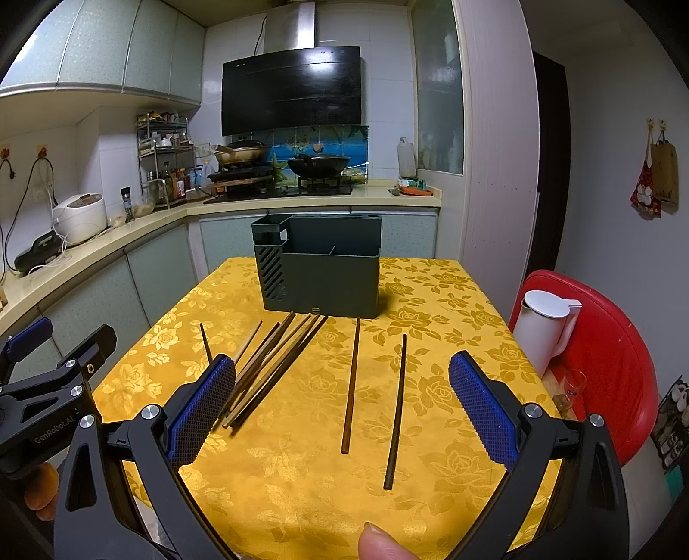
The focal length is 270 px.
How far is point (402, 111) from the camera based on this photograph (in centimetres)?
135.6

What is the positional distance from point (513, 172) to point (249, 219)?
3.595 feet

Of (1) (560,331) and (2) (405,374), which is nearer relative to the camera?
(2) (405,374)

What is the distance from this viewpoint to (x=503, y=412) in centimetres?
6.5

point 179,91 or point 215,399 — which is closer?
point 215,399

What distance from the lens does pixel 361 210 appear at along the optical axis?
3.609 ft

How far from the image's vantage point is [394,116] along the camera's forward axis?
4.499ft

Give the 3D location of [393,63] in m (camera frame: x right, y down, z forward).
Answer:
(0.318, -1.363, 1.209)

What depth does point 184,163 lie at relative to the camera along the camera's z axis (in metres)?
1.408

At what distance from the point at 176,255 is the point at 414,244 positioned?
1.107m

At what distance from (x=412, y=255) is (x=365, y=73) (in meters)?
1.174

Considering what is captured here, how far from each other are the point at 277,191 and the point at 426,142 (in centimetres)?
84.5

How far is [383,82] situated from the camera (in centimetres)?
127.6

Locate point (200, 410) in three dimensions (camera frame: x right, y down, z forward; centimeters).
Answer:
(-4.9, 4.4, 7.4)

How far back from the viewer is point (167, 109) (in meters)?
1.108

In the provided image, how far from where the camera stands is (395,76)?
125.0 cm

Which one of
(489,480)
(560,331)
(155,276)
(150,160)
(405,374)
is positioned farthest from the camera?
(150,160)

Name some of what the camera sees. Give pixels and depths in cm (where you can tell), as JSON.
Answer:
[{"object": "holder", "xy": [321, 271], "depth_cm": 42.4}, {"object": "red stool", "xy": [611, 353]}, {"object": "white kettle", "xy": [544, 331], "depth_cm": 48.1}]
